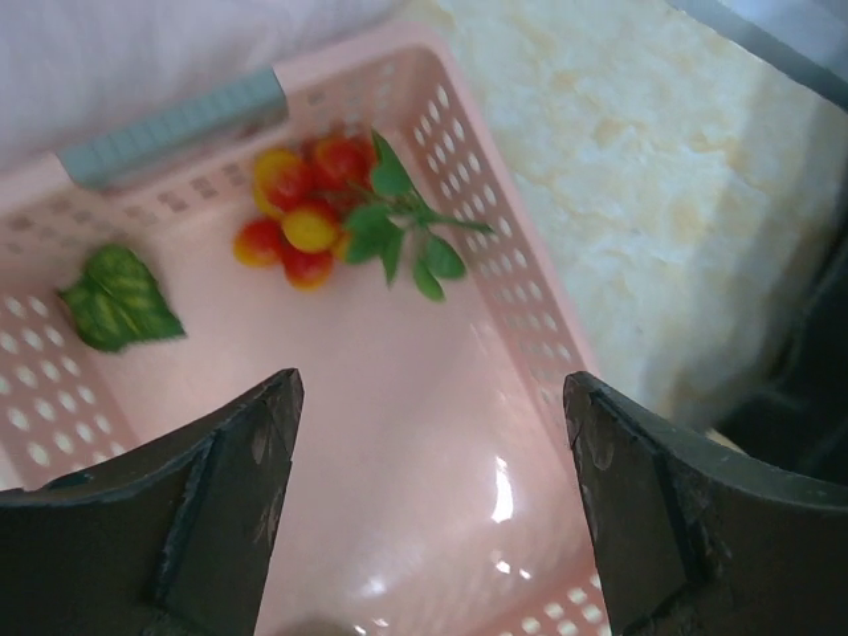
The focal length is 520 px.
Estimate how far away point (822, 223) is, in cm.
31.6
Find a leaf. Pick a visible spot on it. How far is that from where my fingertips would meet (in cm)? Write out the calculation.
Where the fingertips would meet: pixel (434, 385), depth ≈ 14.9 cm
Leaf: pixel (443, 261), depth ≈ 26.9 cm
Forward = object depth - fingertip depth = 26.9 - 14.9 = 12.0 cm
Right of the fingertips ≈ 0.6 cm
Down from the fingertips ≈ -4.9 cm
Straight-line distance = sqrt(forward^2 + right^2 + down^2) = sqrt(12.0^2 + 0.6^2 + (-4.9)^2) = 13.0 cm
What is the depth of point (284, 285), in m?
0.263
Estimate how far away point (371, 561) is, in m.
0.271
